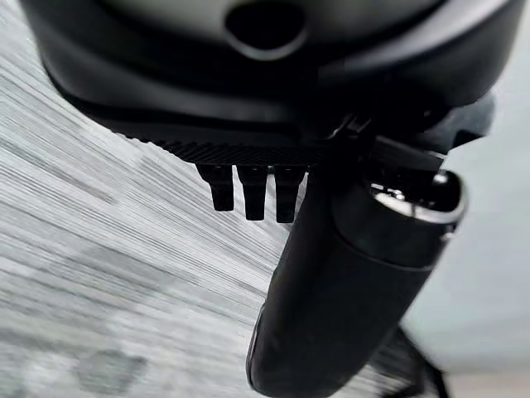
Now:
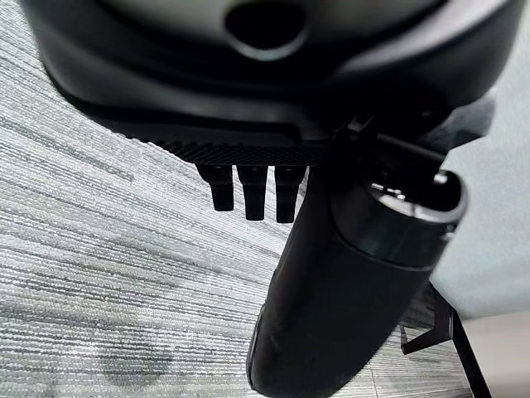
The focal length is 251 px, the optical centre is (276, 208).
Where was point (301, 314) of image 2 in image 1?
on the gripper
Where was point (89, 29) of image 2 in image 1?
on the gripper
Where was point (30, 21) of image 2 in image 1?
on the gripper
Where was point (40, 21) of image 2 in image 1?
on the gripper
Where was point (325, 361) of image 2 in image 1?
on the gripper
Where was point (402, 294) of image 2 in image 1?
on the gripper
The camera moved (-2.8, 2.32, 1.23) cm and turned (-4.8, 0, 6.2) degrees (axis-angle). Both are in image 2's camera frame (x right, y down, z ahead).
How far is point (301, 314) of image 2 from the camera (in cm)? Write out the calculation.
Match in image 1: it moves with the camera, so can't triangulate
Depth by eye ~ 6.7 cm
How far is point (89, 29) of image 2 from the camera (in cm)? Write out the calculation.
Match in image 1: it moves with the camera, so can't triangulate
Depth by eye ~ 4.0 cm
